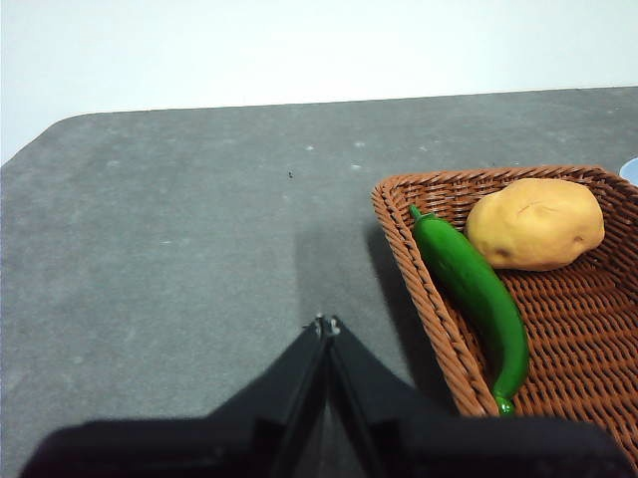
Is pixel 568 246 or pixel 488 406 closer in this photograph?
pixel 488 406

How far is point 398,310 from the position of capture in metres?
0.318

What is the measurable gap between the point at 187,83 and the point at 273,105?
0.443ft

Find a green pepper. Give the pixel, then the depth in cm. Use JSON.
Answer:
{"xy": [476, 295], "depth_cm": 28.0}

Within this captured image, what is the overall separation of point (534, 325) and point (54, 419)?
0.936 ft

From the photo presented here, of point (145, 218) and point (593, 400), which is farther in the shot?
point (145, 218)

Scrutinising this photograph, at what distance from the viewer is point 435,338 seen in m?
0.214

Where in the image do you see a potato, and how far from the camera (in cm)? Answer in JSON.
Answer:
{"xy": [536, 223], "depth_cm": 29.6}

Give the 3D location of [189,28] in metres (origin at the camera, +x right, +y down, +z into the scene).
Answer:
(-0.200, -0.309, 0.664)

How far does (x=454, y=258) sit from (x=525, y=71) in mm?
615

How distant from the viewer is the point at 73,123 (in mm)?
673

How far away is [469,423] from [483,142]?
0.578 metres

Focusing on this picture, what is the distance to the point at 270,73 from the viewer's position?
0.713 meters

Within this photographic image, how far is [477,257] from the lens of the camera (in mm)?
296

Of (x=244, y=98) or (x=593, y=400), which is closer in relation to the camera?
(x=593, y=400)

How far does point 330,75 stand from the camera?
729 millimetres

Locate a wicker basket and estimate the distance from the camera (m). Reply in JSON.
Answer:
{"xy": [428, 299], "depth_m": 0.233}

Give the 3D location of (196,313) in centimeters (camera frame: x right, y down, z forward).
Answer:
(-9.1, 5.2, 31.8)

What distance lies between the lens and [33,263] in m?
0.370

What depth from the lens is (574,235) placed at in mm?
300
